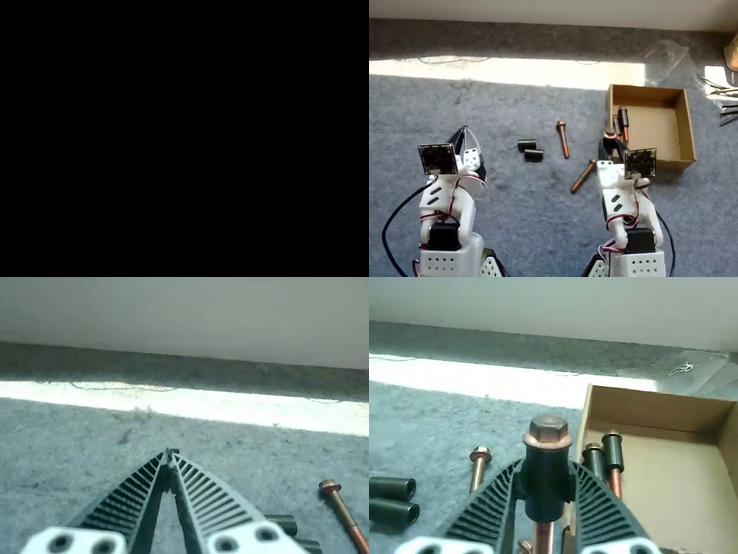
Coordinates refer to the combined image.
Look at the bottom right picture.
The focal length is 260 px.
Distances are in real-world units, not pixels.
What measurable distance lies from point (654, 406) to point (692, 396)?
0.122 feet

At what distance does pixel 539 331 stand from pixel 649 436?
0.916ft

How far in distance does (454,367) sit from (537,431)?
31.5 centimetres

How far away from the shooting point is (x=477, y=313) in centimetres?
45.2

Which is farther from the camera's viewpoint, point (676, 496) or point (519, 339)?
point (519, 339)

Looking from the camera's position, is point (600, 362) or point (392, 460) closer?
point (392, 460)

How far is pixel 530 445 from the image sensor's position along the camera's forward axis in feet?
0.357

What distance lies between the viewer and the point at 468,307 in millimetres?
447

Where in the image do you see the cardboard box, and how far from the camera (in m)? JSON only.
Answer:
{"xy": [658, 412], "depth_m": 0.279}

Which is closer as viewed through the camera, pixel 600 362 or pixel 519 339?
pixel 600 362

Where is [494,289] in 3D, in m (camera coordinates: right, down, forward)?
(-0.107, -0.204, 0.422)

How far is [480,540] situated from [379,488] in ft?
0.613

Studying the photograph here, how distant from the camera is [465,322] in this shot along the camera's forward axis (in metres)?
0.465

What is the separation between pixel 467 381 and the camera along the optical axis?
0.354m

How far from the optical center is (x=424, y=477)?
239mm

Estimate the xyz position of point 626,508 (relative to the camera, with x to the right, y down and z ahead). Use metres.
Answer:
(0.023, 0.032, 0.091)

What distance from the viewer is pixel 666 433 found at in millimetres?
288

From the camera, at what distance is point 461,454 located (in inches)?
10.26
